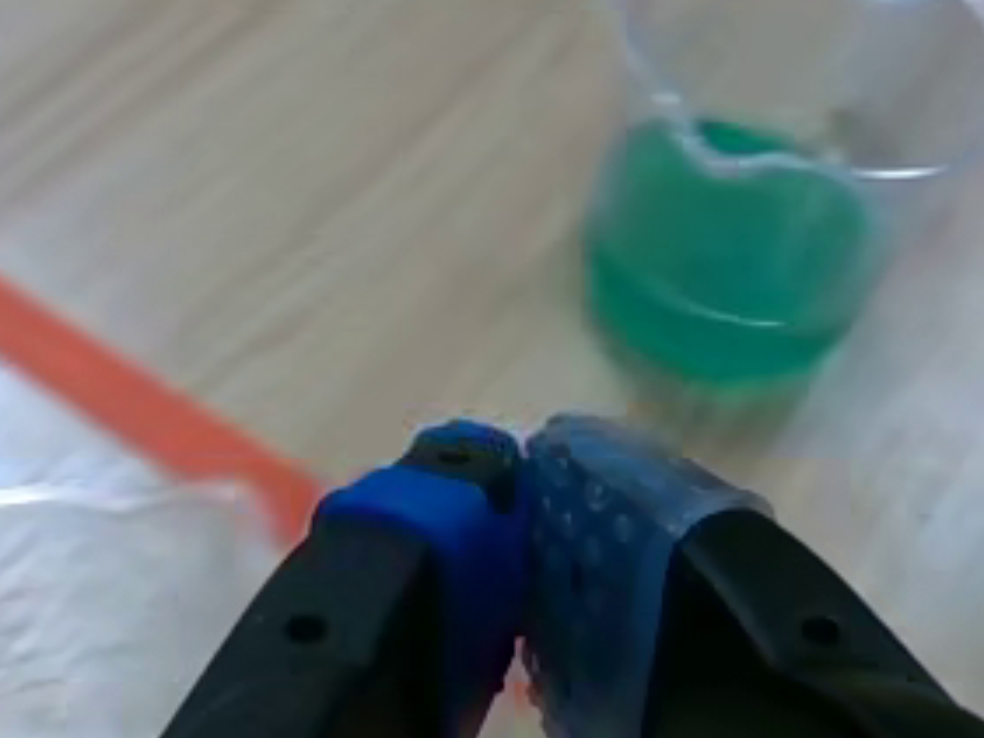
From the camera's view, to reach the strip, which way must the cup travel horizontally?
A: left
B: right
A
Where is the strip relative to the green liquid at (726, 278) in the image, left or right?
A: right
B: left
B
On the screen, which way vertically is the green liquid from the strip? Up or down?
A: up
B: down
A
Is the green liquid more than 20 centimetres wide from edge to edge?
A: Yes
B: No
B
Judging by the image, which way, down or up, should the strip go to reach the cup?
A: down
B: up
B
